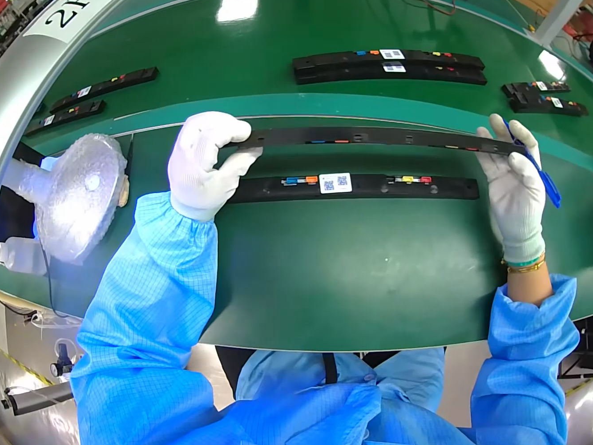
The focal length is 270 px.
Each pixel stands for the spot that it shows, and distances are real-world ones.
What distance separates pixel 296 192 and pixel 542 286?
33.0cm

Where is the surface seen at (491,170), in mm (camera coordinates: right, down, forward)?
(238, -69, 269)

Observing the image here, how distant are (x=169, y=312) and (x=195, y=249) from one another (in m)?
0.09

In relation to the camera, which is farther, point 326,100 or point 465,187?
point 326,100

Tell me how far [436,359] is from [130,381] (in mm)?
568

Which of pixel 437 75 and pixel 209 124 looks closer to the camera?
pixel 209 124

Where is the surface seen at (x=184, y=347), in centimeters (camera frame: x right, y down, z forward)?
(-14.0, 15.0, 29.1)

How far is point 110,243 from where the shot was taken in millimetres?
346

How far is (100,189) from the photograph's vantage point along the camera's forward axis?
1.019ft

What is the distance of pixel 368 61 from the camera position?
352mm

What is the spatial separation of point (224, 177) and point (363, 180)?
0.509 feet

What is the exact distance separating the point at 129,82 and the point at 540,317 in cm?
74.1

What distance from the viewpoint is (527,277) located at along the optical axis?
23.6 cm

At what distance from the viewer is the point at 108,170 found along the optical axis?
31.5cm

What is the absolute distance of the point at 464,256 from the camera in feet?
0.97

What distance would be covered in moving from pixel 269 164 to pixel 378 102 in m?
0.17

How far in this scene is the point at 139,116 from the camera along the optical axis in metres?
0.38

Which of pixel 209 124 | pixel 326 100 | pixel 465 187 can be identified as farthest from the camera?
pixel 326 100

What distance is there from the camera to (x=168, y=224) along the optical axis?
0.26 meters

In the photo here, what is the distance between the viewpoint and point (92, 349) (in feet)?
0.66

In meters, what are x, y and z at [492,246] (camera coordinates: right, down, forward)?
(0.264, 0.027, 0.298)

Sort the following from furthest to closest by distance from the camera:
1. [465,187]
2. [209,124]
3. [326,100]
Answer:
[326,100], [465,187], [209,124]
